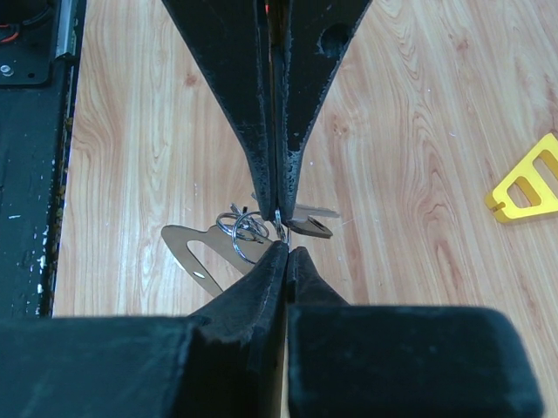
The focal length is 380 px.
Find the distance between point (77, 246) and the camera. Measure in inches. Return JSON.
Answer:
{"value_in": 14}
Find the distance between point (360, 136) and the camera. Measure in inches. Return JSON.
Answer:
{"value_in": 16}
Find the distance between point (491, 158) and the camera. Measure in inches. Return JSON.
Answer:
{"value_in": 16}
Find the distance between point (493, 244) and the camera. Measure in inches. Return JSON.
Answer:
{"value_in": 15}
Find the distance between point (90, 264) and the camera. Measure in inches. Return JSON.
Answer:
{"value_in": 13}
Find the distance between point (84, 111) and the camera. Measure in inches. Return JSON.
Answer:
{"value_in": 15}
